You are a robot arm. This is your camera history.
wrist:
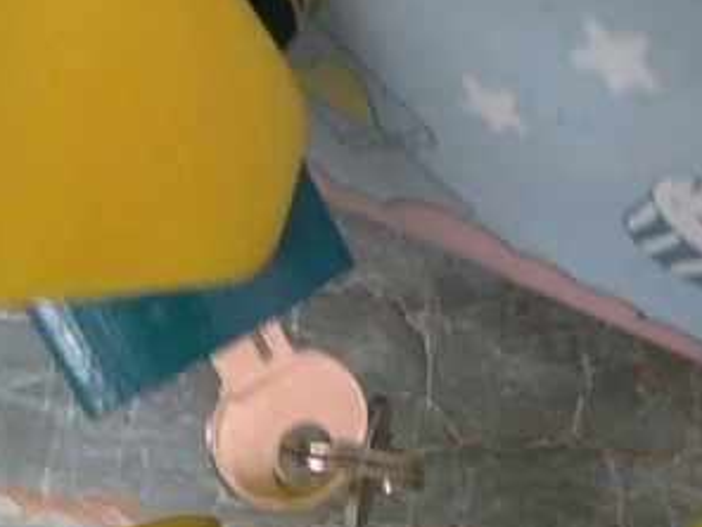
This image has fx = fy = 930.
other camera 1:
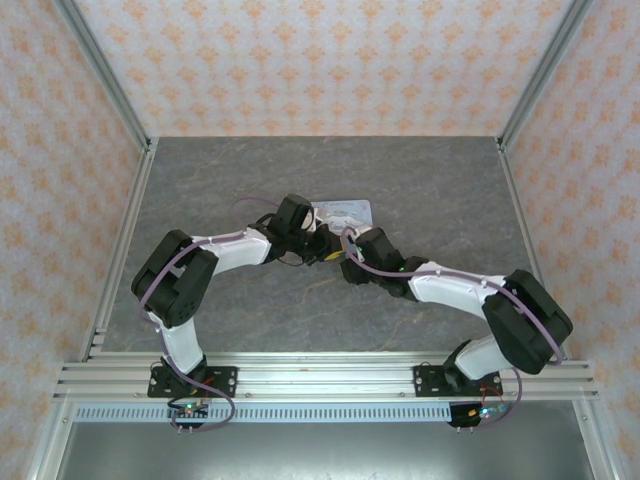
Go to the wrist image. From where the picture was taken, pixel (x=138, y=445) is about 15.3 cm away.
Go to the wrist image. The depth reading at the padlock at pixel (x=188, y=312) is 7.2 cm.
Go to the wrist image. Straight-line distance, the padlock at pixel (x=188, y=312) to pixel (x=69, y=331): 0.9 cm.
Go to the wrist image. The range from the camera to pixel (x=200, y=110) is 6.4 cm.
